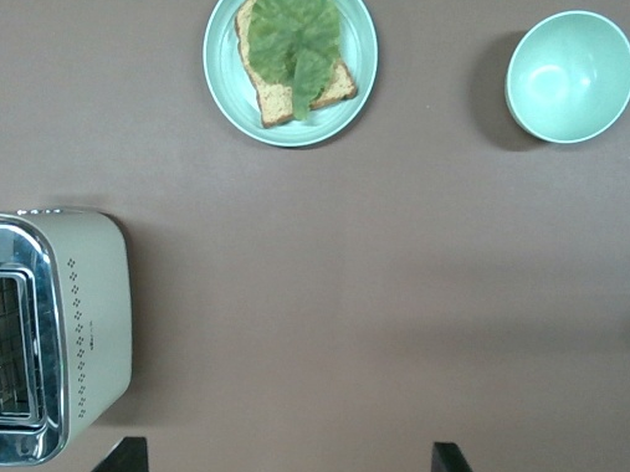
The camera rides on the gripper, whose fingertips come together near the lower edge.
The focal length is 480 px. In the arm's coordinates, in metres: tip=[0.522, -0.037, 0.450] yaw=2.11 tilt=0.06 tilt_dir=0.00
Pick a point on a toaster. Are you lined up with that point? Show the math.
Toaster: at (39, 275)
Going straight down, the gripper lands at: (323, 285)
Offset right in the image ≈ -0.256 m
Offset up in the image ≈ 0.038 m
Image right, in the arm's axes = (cos(yaw), sin(yaw)) = (cos(2.11), sin(2.11)) = (-0.513, 0.858)
Image up, in the arm's axes = (-sin(yaw), cos(yaw)) = (-0.858, -0.513)
Move = offset right * image right + offset up * image up = -0.256 * (-0.513, 0.858) + 0.038 * (-0.858, -0.513) = (0.099, -0.239) m
Target = tip + move = (0.522, -0.037) + (0.099, -0.239) = (0.621, -0.276) m
Length of the move = sqrt(0.099^2 + (-0.239)^2) = 0.259 m
Lined up (within 0.02 m)? 0.259 >= 0.02, so no
